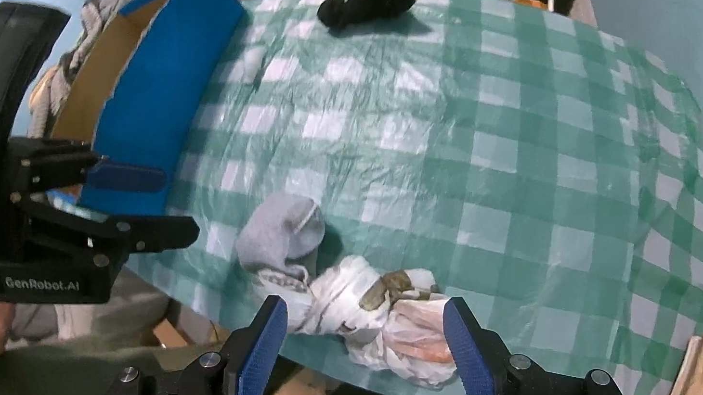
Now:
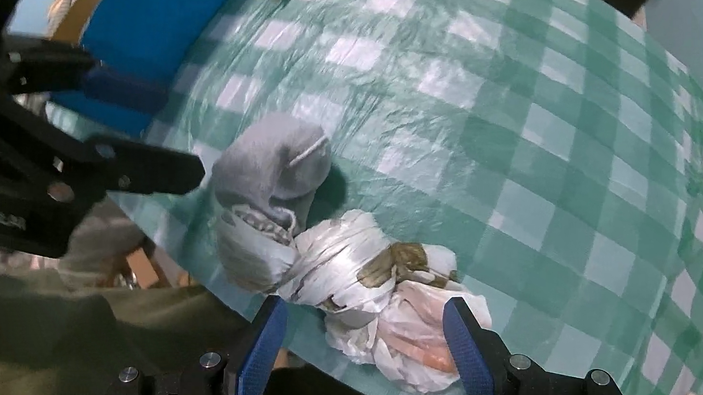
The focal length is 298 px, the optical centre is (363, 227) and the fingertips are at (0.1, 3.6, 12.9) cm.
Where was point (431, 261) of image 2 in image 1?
[414, 281]
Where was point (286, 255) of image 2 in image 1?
[306, 300]
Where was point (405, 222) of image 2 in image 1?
[391, 256]
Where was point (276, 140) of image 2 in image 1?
[279, 216]
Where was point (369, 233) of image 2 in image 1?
[362, 271]
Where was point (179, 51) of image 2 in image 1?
[176, 142]
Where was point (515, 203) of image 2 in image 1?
[477, 220]
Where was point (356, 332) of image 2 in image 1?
[368, 346]
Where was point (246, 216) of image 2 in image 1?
[270, 277]
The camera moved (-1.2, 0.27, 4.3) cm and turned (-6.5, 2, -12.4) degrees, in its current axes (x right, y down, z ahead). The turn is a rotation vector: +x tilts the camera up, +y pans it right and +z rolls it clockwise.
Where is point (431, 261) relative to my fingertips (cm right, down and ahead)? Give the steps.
Match in image 1: (414, 281)
Lens distortion: small
Corrected for the turn = (414, 281) rotated by (6.5, -2, 12.4) degrees = (394, 255)
Disparity in x = 394 - 431 = -37 px
Pixels from centre = 394 - 363 = 31 px
Depth = (focal length * move right - pixels from centre * move ahead) / disparity = (298 * (-1.2) - 31 * 4.3) / (-37) = (-357.6 - 133.3) / (-37) = -490.9 / (-37) = 13.3 cm
Right of the camera = (x - centre x) * depth / focal length = (431 - 363) * 13.3 / 298 = 3.0 cm
Down from the camera = (y - centre y) * depth / focal length = (261 - 227) * 13.3 / 298 = 1.5 cm
Offset = (right, down, depth) - fingertips = (3.0, 1.5, 13.3) - (0.1, 3.6, 12.9) = (2.9, -2.1, 0.4) cm
Would closing now pinch that exact spot? no
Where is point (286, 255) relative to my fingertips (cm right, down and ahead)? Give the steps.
Match in image 1: (306, 300)
Lens distortion: small
Corrected for the turn = (306, 300) rotated by (6.5, -2, 12.4) degrees = (286, 251)
Disparity in y = 251 - 255 = -4 px, too small to triangulate
Depth ~ 12.5 cm
Right of the camera = (x - centre x) * depth / focal length = (286 - 363) * 12.5 / 298 = -3.2 cm
Down from the camera = (y - centre y) * depth / focal length = (255 - 227) * 12.5 / 298 = 1.2 cm
Offset = (right, down, depth) - fingertips = (-3.2, 1.2, 12.5) - (0.1, 3.6, 12.9) = (-3.3, -2.4, -0.4) cm
Would closing now pinch that exact spot? no
